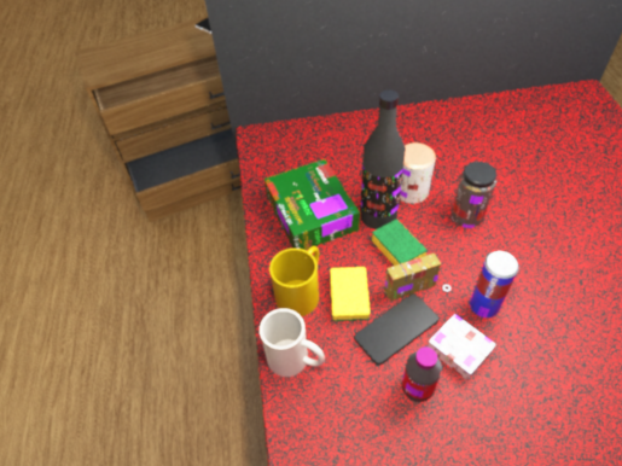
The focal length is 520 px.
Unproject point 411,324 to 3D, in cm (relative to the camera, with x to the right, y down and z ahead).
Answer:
(17.7, 16.0, 90.6)

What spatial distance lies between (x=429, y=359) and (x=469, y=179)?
1.199 ft

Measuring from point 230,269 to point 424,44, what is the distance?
114.3 centimetres

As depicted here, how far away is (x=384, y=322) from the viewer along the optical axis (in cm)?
91.0

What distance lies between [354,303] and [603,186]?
0.620m

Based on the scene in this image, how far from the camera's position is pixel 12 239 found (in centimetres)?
213.0

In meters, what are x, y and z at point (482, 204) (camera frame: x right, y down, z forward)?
(0.329, -0.054, 0.985)

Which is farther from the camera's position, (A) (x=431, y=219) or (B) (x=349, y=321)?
(A) (x=431, y=219)

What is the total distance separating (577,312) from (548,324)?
6.2 centimetres

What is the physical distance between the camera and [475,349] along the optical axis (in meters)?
0.849

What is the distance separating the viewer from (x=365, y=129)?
4.097 feet

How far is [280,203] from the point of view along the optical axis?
103.2cm

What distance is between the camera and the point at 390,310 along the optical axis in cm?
92.4

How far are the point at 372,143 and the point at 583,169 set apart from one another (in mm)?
544

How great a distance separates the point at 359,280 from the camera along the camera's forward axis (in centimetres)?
94.8

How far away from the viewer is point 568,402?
2.675 feet

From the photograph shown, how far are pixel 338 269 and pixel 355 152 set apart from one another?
1.151 ft

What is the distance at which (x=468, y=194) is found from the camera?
0.973 meters

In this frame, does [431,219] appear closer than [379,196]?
No

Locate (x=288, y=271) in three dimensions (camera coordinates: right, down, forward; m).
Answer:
(-0.042, 0.070, 0.950)
